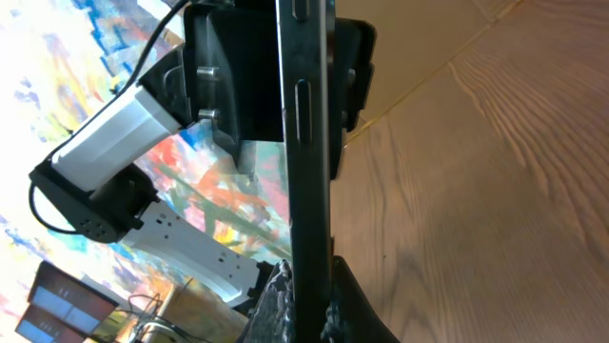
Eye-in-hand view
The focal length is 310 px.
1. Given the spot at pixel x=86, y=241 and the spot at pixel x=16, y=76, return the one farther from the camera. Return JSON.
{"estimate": "spot at pixel x=86, y=241"}
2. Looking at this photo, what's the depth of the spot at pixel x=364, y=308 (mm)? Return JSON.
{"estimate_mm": 63}
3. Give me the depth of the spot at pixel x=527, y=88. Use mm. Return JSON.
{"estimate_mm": 508}
